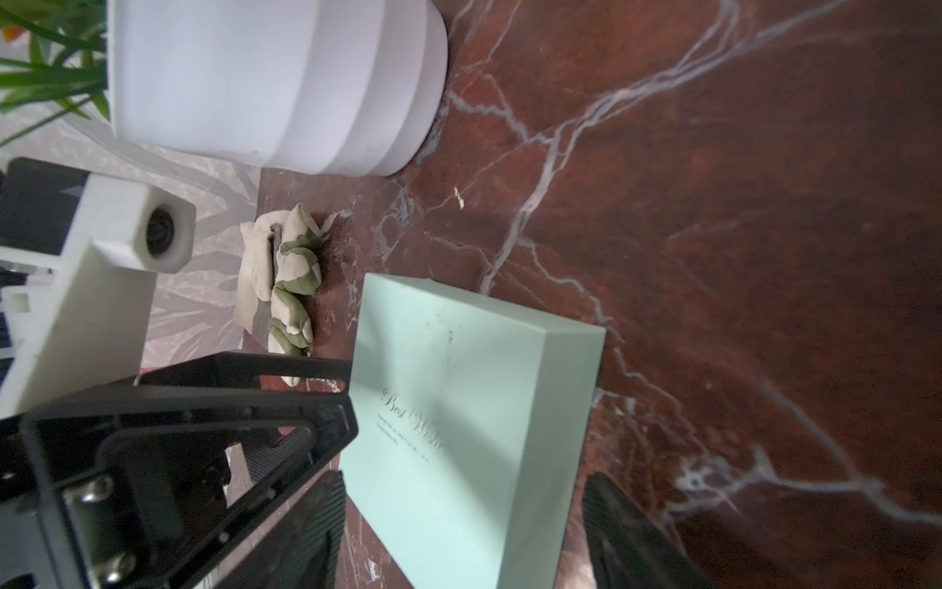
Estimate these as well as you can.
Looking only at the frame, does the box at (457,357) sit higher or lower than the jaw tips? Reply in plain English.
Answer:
The box at (457,357) is higher in the frame.
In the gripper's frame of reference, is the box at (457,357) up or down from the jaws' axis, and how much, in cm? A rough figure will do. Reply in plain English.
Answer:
Move 3cm up.
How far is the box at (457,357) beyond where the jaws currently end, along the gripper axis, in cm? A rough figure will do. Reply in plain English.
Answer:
About 2cm, forward only.
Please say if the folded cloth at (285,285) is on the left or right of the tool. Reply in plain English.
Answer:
left
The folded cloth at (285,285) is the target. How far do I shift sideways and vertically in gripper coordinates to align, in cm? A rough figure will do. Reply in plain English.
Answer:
Shift 16cm left and 4cm down.
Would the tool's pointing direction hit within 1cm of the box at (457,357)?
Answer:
nope
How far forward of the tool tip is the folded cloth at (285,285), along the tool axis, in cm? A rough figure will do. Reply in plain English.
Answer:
Looks like 21cm.
